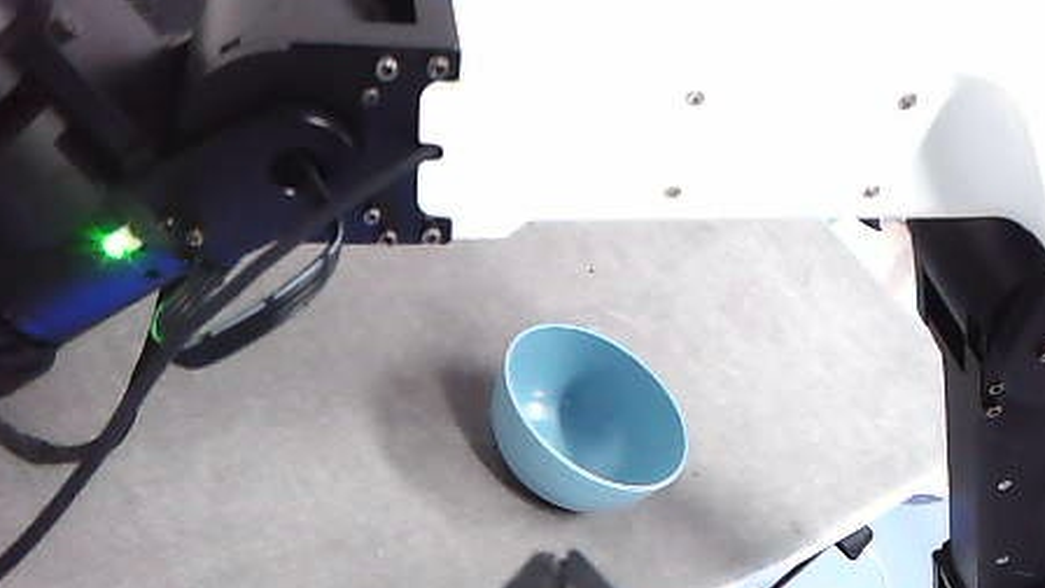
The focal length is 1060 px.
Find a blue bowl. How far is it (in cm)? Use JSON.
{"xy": [588, 428], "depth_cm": 64.5}
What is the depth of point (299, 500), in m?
0.521
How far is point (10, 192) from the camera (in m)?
0.258
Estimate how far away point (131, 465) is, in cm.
48.6
